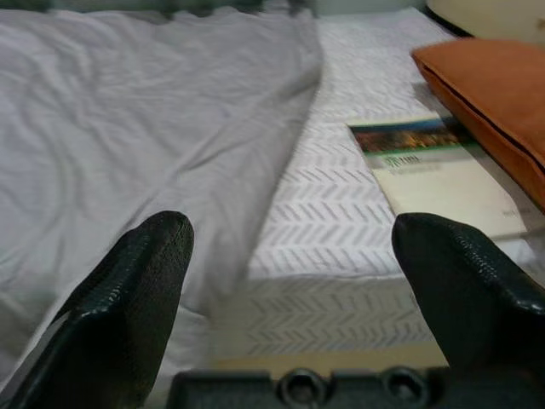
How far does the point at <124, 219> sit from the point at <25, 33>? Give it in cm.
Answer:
74.6 centimeters
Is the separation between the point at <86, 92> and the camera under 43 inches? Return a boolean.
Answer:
true
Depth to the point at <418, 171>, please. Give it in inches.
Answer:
19.6 inches
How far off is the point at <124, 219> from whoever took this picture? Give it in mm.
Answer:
395 millimeters
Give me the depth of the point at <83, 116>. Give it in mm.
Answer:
587 millimeters
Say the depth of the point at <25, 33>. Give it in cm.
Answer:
83.1 centimeters
